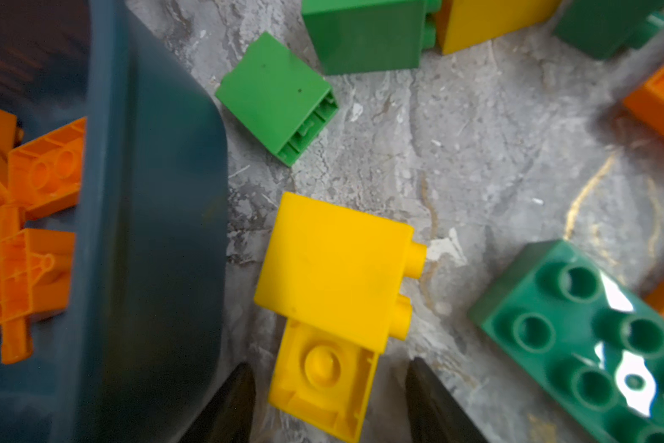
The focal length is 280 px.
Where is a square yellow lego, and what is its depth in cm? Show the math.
Position in the image: (342, 255)
Endpoints: (266, 253), (398, 290)
Size in pixels = √((398 - 266)² + (290 - 253)²) = 137 px
Actual size ≈ 3.8 cm
Depth = focal length · actual size / size in pixels = 280 · 3.8 / 137 = 7.8 cm
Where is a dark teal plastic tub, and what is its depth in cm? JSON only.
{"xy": [44, 50], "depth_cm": 10.3}
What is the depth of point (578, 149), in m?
0.09
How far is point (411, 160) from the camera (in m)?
0.11
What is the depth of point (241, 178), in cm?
12.3
